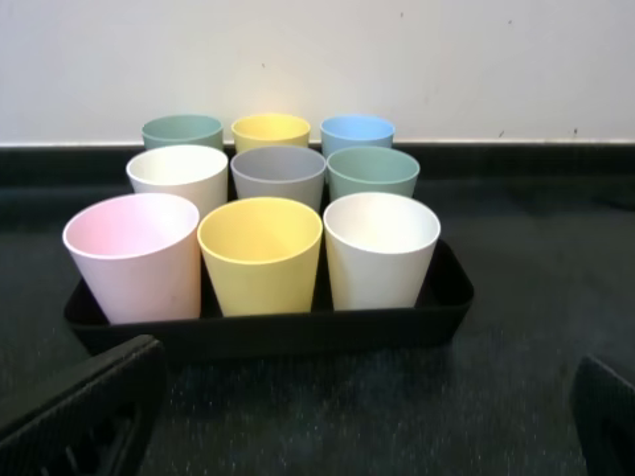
Compute the norm of the vector from the dark tray at (263, 335) to the point at (326, 405).

about 5.7 centimeters

ok so the point at (536, 377) and the point at (568, 307), which one is further away from the camera in this shot

the point at (568, 307)

What's the distance from my viewpoint to the dark tray at (263, 335)?

about 26.9 centimeters

Depth comparison between the point at (375, 73) and the point at (380, 451): which is farther?

the point at (375, 73)

So how far is the point at (515, 117) from the point at (568, 307)?

about 26.0 centimeters

